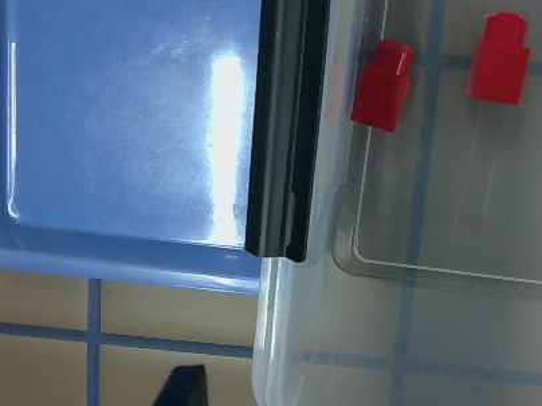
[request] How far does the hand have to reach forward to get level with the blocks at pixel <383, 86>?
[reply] 253 mm.
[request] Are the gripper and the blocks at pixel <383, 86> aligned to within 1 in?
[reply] No.
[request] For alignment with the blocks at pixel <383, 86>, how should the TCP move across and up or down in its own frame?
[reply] Right: 12 mm, up: 74 mm.
